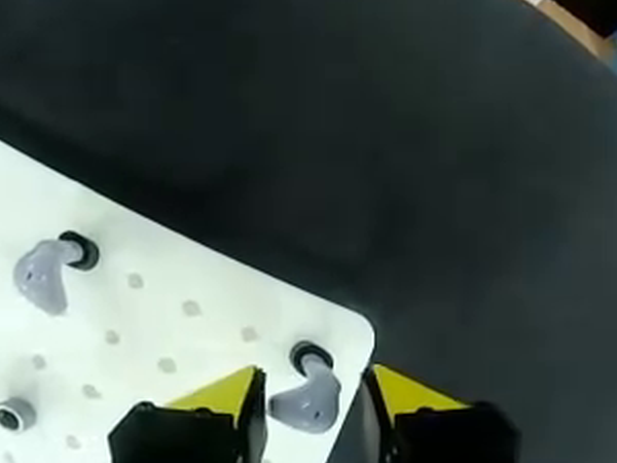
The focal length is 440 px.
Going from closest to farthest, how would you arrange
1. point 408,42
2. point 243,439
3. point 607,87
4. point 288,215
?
point 243,439, point 288,215, point 408,42, point 607,87

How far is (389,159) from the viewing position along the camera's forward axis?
162mm

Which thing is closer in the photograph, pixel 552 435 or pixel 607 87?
pixel 552 435

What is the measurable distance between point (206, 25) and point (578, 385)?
225 mm

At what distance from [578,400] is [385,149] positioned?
0.475 ft

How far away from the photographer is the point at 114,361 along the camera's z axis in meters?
0.12

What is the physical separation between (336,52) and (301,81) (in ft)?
0.07

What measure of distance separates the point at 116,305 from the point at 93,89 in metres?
0.08

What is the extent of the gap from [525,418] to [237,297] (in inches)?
5.04

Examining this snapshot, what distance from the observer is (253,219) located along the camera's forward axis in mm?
148

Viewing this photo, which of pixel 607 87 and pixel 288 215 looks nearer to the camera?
pixel 288 215

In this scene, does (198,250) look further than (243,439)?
Yes

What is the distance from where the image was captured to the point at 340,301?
149 mm

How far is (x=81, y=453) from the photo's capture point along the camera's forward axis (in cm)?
11.5

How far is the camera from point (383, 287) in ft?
0.50

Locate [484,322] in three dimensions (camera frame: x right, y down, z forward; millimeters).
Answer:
(68, 36, 158)

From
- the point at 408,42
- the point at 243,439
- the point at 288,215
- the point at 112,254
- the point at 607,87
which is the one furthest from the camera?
the point at 607,87

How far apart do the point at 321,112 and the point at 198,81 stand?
0.159ft

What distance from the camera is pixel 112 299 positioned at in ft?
0.42

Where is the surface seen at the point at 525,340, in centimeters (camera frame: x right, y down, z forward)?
(8.9, 4.6, 16.0)

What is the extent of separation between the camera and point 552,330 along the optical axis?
0.16 meters

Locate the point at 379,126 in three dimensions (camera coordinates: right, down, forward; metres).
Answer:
(0.027, -0.041, 0.164)

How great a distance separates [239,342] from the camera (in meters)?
0.13
